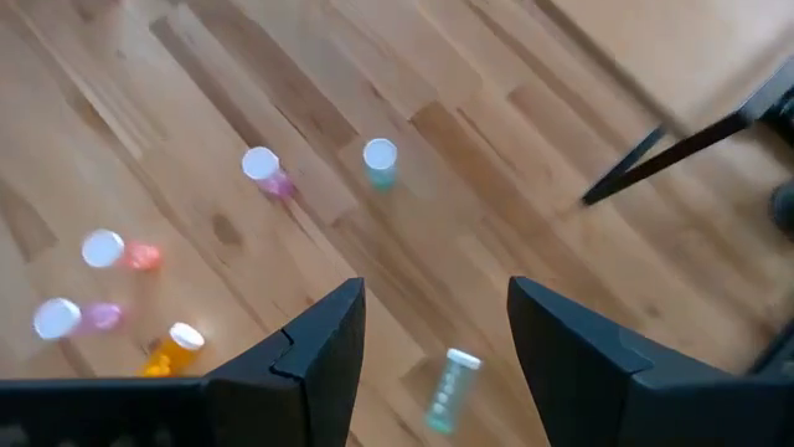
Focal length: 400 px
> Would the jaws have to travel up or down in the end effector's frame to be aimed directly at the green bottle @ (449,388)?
Down.
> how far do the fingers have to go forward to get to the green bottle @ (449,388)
18.2cm.
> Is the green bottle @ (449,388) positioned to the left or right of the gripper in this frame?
Right.
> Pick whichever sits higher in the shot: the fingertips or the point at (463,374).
The fingertips.
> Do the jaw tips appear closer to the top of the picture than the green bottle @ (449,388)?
Yes.
